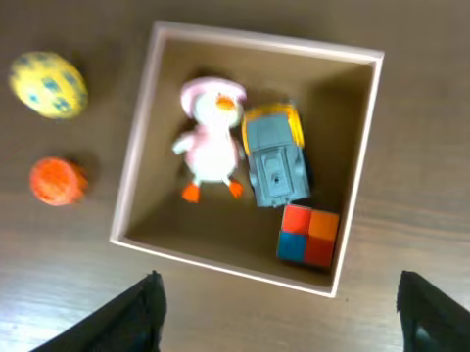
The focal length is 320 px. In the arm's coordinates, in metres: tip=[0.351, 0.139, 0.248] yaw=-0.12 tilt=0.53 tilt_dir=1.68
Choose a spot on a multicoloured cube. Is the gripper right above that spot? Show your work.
Multicoloured cube: at (309, 226)
Where the gripper would land: (302, 231)
Offset right in the image ≈ 0.006 m
Offset up in the image ≈ 0.005 m
Image right, in the arm's axes = (cos(yaw), sin(yaw)) = (cos(-0.12), sin(-0.12)) = (0.993, -0.120)
Image up, in the arm's axes = (-sin(yaw), cos(yaw)) = (0.120, 0.993)
Move = offset right * image right + offset up * image up = 0.006 * (0.993, -0.120) + 0.005 * (0.120, 0.993) = (0.007, 0.004) m
New position = tip + move = (0.351, 0.139) + (0.007, 0.004) = (0.358, 0.143) m
Length of the move = sqrt(0.007^2 + 0.004^2) = 0.008 m
Lined up (within 0.02 m)? 0.008 < 0.02, so yes
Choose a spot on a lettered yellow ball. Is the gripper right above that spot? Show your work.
Lettered yellow ball: at (48, 86)
Where the gripper would land: (302, 231)
Offset right in the image ≈ -0.268 m
Offset up in the image ≈ 0.148 m
Image right, in the arm's axes = (cos(yaw), sin(yaw)) = (cos(-0.12), sin(-0.12)) = (0.993, -0.120)
Image up, in the arm's axes = (-sin(yaw), cos(yaw)) = (0.120, 0.993)
Move = offset right * image right + offset up * image up = -0.268 * (0.993, -0.120) + 0.148 * (0.120, 0.993) = (-0.248, 0.179) m
New position = tip + move = (0.351, 0.139) + (-0.248, 0.179) = (0.103, 0.318) m
Length of the move = sqrt((-0.248)^2 + 0.179^2) = 0.306 m
Lined up (within 0.02 m)? 0.306 >= 0.02, so no
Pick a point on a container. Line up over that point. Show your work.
Container: at (215, 234)
Where the gripper would land: (302, 231)
Offset right in the image ≈ -0.099 m
Offset up in the image ≈ -0.010 m
Image right, in the arm's axes = (cos(yaw), sin(yaw)) = (cos(-0.12), sin(-0.12)) = (0.993, -0.120)
Image up, in the arm's axes = (-sin(yaw), cos(yaw)) = (0.120, 0.993)
Move = offset right * image right + offset up * image up = -0.099 * (0.993, -0.120) + (-0.010) * (0.120, 0.993) = (-0.100, 0.002) m
New position = tip + move = (0.351, 0.139) + (-0.100, 0.002) = (0.251, 0.141) m
Length of the move = sqrt((-0.100)^2 + 0.002^2) = 0.100 m
Already lined up (within 0.02 m)? 0.100 >= 0.02, so no
